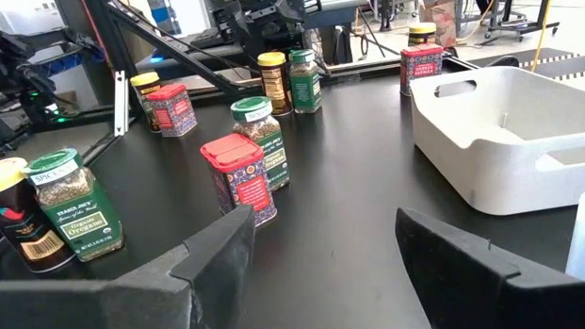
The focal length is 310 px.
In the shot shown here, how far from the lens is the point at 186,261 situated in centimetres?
6.6

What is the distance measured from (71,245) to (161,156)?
0.24 metres

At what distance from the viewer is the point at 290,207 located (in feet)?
1.13

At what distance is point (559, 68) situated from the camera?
3403mm

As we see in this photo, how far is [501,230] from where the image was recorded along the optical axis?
26.8 cm

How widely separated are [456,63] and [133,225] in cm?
70.2

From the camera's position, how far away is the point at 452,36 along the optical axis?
129.90 inches

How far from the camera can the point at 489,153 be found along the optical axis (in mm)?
256

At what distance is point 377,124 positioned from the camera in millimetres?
496

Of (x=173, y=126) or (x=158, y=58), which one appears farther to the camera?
(x=158, y=58)

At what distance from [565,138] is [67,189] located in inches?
16.64

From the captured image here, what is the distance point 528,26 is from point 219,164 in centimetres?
599.7

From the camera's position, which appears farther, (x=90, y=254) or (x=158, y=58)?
(x=158, y=58)

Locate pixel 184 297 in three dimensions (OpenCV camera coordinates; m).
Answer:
(-0.021, 0.026, 0.059)

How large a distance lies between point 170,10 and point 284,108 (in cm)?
504.2

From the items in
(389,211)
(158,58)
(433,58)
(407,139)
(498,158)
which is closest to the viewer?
(498,158)

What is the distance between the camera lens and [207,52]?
3.307ft

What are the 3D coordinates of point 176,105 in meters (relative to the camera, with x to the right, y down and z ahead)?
(-0.214, -0.110, 0.570)

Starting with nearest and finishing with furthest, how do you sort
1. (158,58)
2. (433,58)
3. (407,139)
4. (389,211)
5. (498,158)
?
(498,158) < (389,211) < (407,139) < (433,58) < (158,58)

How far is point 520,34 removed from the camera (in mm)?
4639

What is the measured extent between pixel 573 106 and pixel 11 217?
22.07 inches

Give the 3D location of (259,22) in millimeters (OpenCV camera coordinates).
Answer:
(-57, -245, 528)

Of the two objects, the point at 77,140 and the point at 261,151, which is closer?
the point at 261,151
